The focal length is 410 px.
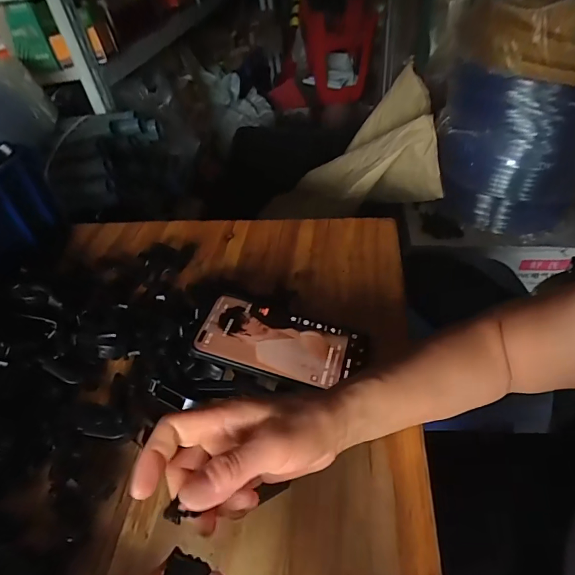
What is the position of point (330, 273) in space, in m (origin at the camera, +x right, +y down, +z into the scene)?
(0.053, -0.017, 0.499)

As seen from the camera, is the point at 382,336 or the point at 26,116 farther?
the point at 26,116

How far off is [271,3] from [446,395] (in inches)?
62.84

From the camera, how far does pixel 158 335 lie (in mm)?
408

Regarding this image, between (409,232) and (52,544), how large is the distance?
79.3cm

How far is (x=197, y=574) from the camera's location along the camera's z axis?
20.7 cm

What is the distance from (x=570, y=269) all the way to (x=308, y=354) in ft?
2.626

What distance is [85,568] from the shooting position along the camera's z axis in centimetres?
29.0

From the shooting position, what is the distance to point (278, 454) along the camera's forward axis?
0.235 metres

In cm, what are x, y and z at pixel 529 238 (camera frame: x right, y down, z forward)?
(52.2, -10.5, 87.5)

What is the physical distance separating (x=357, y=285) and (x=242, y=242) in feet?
0.577

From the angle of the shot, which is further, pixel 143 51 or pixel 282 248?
pixel 143 51

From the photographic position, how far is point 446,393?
1.064 ft

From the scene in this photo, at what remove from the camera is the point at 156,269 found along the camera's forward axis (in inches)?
20.32

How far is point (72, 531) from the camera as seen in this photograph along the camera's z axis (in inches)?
12.13

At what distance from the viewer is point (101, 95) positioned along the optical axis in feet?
2.916

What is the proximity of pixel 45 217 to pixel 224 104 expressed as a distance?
1.172 meters

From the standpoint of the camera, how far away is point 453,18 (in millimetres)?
945

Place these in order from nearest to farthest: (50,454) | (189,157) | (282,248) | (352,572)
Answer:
(352,572) < (50,454) < (282,248) < (189,157)

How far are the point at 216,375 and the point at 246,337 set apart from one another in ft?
0.147

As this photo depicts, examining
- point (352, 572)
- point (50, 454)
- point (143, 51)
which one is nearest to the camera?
point (352, 572)

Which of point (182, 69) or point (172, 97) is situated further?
point (182, 69)

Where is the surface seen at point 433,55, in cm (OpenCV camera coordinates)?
(35.7, -56.7, 99.2)
